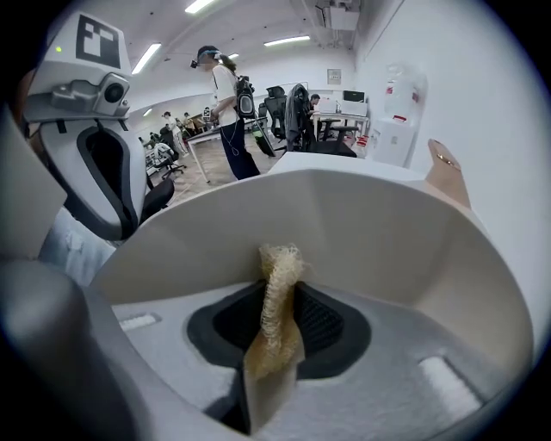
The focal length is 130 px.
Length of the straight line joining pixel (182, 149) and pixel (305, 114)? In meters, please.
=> ~4.062 m
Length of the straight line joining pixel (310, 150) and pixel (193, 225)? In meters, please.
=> ~1.435 m
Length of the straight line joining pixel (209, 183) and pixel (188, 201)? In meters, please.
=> ~2.247 m
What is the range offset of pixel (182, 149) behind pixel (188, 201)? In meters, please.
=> ~3.193 m
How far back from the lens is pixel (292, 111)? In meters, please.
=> ~1.046 m
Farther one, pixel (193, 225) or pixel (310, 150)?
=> pixel (310, 150)
